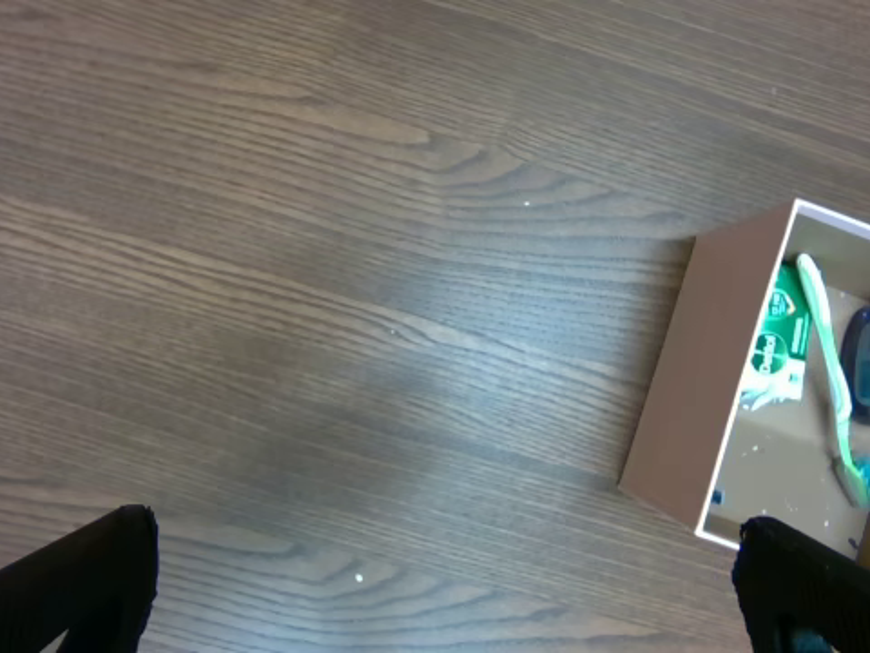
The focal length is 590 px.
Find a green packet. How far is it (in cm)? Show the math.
Pixel: (773, 369)
Endpoints: (770, 400), (787, 265)
Span in pixels = √((787 - 770)² + (400 - 265)²) = 136 px
True span ≈ 9.0 cm
Depth = focal length · true span / span in pixels = 590 · 9.0 / 136 = 39.0 cm
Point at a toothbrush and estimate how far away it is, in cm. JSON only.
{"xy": [858, 470], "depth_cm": 40.2}
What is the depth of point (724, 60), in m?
0.421
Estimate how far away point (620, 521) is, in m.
0.400
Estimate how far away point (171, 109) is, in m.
0.381
